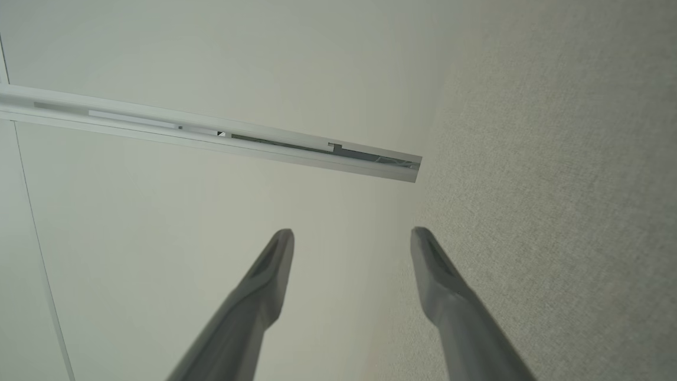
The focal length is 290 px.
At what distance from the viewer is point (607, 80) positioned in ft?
0.48

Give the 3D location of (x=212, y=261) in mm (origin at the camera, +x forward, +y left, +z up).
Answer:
(798, 348, -197)

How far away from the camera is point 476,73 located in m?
0.32

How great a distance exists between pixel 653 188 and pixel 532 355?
0.344 feet

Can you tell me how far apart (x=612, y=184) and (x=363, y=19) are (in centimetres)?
63.9

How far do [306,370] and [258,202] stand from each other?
56.7 centimetres

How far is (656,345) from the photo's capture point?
9.8 centimetres

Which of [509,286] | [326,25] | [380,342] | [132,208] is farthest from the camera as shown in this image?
[132,208]

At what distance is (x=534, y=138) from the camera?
7.56 inches

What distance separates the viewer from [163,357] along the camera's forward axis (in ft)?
2.85

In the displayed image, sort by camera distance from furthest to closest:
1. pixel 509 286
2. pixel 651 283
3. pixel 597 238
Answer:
1. pixel 509 286
2. pixel 597 238
3. pixel 651 283

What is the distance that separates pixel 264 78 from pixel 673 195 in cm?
70.0

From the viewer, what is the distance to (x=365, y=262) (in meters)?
0.80

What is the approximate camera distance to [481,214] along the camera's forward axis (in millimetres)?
238

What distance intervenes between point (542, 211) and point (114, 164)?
0.88m

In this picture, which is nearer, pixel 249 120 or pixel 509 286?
pixel 509 286

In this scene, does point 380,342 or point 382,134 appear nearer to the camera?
point 380,342

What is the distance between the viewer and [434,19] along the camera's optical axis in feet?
2.13

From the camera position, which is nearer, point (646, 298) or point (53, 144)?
point (646, 298)

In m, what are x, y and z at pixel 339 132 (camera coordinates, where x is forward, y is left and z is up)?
(0.720, -0.002, 0.140)

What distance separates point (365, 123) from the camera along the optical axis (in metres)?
0.71

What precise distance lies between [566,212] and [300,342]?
88.0 centimetres

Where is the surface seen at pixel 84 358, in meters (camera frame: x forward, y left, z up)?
(0.864, 0.793, -0.522)
